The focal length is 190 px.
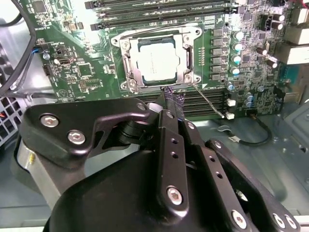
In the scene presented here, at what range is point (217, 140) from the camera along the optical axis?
0.401 feet

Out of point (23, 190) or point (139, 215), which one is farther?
point (23, 190)

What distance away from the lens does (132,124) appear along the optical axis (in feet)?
0.348

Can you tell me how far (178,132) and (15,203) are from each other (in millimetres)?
183

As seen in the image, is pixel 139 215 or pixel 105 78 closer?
pixel 139 215

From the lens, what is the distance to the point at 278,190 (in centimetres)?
17.1

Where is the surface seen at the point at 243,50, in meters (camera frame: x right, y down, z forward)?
(0.104, -0.075, 0.222)

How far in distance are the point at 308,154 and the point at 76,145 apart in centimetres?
20.9

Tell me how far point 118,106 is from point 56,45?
173mm

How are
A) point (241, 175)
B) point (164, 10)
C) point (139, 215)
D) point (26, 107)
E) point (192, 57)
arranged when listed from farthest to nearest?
point (26, 107)
point (192, 57)
point (164, 10)
point (241, 175)
point (139, 215)

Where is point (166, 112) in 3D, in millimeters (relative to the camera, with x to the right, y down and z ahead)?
(8, -2, 123)

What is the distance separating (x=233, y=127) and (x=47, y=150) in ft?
0.779

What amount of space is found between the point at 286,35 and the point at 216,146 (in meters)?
0.178

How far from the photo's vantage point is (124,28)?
0.211 m

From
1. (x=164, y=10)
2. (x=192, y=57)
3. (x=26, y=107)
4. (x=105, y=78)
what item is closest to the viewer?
(x=164, y=10)

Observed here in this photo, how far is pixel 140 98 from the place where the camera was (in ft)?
0.838

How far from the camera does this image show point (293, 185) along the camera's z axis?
17.3cm

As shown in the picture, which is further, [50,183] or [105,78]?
[105,78]

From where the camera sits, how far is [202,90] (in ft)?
0.816

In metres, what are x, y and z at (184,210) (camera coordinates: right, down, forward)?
(0.010, 0.030, 0.060)

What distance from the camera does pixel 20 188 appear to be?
8.05 inches

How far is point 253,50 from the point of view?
0.222m

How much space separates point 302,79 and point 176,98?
164 mm
